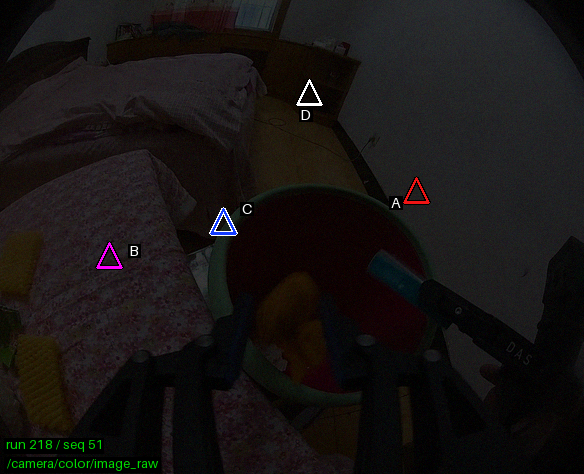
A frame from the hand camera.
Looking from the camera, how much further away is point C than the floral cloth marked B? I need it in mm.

518

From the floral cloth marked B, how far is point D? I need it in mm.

2599

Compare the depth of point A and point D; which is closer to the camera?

point A

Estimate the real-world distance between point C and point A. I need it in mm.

954

